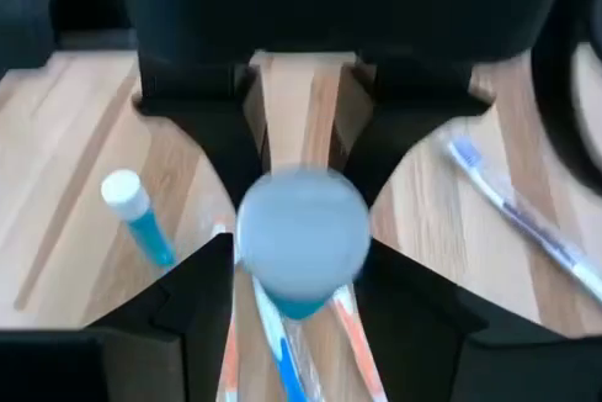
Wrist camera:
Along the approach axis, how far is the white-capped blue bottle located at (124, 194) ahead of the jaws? 11.3 cm
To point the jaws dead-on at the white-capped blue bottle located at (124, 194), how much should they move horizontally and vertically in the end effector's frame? Left: 8.5 cm, then down: 3.1 cm
